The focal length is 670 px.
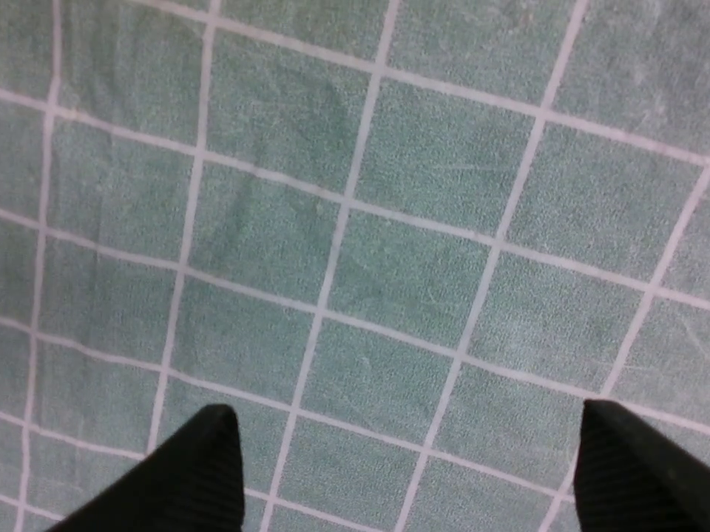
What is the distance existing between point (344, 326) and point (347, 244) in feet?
0.094

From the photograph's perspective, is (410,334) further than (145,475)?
Yes

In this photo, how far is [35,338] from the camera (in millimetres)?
242

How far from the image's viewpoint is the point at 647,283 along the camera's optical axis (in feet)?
0.651

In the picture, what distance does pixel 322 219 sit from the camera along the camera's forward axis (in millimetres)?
209

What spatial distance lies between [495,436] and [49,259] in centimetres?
16.1

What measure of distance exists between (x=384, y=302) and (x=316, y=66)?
7.5 centimetres

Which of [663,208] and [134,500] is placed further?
[663,208]

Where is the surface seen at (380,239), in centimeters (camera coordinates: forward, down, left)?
(20.8, -0.8, -0.8)

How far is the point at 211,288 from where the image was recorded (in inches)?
8.78

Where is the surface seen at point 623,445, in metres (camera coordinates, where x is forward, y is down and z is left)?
(0.094, 0.026, -0.038)

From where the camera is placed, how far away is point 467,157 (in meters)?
0.195

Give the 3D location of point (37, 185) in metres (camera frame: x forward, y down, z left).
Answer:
(0.221, -0.026, 0.102)

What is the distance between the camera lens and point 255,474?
24.6cm

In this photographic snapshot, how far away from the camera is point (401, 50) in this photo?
187 mm

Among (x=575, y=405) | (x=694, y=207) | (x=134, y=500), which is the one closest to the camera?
(x=134, y=500)

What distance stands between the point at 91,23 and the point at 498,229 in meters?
0.133

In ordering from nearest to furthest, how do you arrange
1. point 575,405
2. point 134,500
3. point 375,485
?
point 134,500 < point 575,405 < point 375,485

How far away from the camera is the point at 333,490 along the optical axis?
0.795 ft

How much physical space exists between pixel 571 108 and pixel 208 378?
14.8 centimetres

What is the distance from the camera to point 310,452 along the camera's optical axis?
239 millimetres

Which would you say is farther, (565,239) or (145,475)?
(565,239)

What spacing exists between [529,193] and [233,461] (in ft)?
0.400
